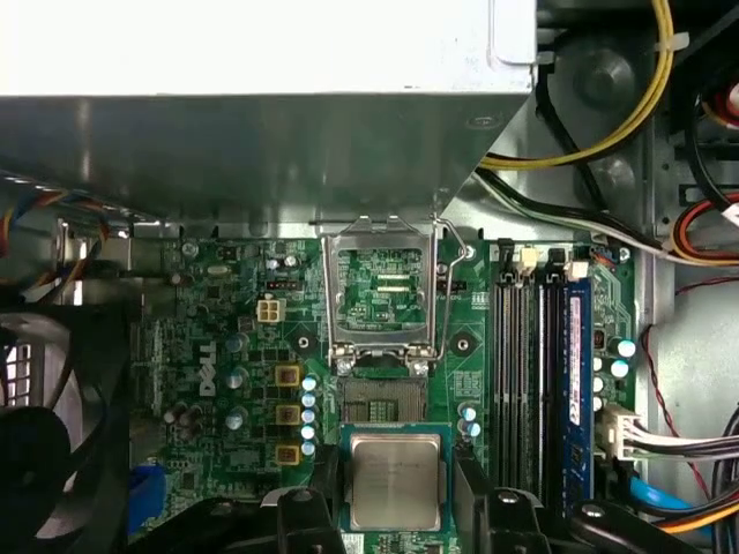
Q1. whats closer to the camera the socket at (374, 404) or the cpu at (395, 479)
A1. Between the socket at (374, 404) and the cpu at (395, 479), the lens is nearest to the cpu.

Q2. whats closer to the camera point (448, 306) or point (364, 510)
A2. Between point (448, 306) and point (364, 510), the lens is nearest to point (364, 510).

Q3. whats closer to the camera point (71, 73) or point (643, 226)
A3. Between point (71, 73) and point (643, 226), the lens is nearest to point (71, 73).

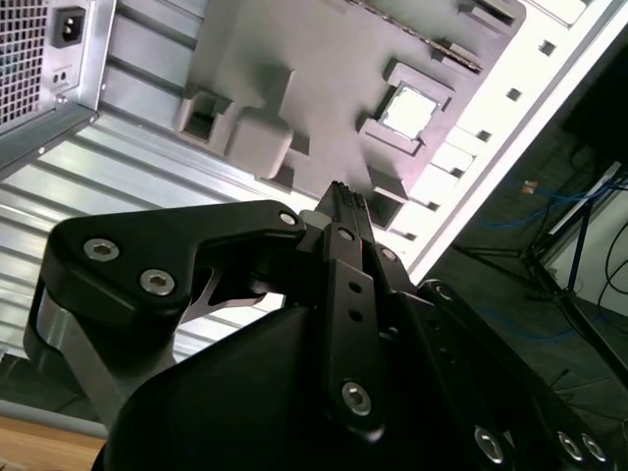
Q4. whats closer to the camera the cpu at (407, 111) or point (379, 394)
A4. Between the cpu at (407, 111) and point (379, 394), the lens is nearest to point (379, 394).

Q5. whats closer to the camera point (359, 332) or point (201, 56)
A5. Between point (359, 332) and point (201, 56), the lens is nearest to point (359, 332).

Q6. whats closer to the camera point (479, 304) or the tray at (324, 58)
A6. Between point (479, 304) and the tray at (324, 58), the lens is nearest to the tray at (324, 58).

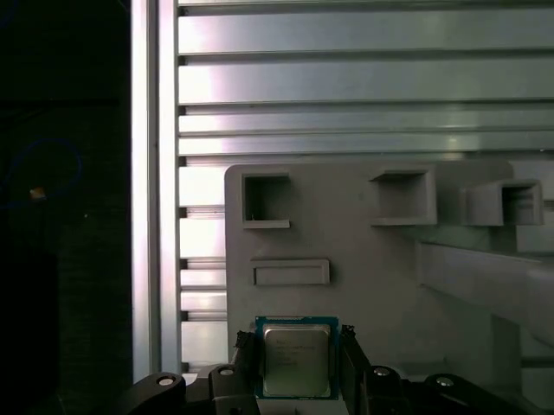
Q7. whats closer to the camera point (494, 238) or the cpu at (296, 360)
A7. Between point (494, 238) and the cpu at (296, 360), the lens is nearest to the cpu at (296, 360).

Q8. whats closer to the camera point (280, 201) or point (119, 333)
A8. Between point (280, 201) and point (119, 333), the lens is nearest to point (280, 201).

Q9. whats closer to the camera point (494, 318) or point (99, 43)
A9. Between point (494, 318) and point (99, 43), the lens is nearest to point (494, 318).

